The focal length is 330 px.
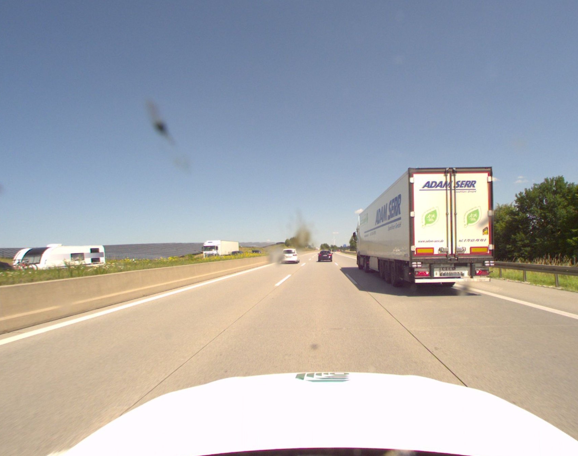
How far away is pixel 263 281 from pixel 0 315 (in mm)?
10216

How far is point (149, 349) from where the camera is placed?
5299 millimetres

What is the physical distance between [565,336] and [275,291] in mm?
8654

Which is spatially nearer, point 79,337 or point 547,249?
point 79,337

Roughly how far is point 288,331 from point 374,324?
175 centimetres

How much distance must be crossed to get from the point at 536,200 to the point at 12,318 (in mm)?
50452

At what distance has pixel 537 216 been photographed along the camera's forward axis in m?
39.8

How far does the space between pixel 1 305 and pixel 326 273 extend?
15561 millimetres

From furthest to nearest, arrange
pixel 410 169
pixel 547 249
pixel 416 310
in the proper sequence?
1. pixel 547 249
2. pixel 410 169
3. pixel 416 310

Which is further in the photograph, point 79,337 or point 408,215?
point 408,215

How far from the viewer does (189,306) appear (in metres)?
9.40

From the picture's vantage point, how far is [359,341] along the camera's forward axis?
523 cm

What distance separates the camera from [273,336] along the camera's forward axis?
18.7 ft

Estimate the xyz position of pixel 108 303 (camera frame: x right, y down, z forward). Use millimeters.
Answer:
(-5155, 2185, 9910)

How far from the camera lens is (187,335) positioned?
597 cm

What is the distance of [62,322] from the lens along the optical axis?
7760 millimetres

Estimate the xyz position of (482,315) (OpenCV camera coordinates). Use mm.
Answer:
(4316, 1912, 6864)

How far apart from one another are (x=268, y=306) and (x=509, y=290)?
332 inches

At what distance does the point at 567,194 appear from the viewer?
38.4 meters

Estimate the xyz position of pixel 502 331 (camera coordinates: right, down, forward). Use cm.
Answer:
(383, 182, 548)

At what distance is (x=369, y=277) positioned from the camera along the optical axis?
1680cm

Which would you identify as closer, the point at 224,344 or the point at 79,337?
the point at 224,344

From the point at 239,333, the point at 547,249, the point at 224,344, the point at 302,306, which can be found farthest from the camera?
the point at 547,249
